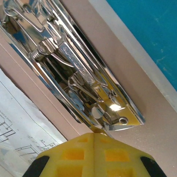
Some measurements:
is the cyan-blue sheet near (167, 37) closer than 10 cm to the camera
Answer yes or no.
Yes.

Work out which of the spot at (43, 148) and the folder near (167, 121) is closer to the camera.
The folder near (167, 121).

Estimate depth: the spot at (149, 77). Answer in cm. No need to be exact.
About 7 cm.

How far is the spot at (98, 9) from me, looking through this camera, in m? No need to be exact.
About 0.06 m.

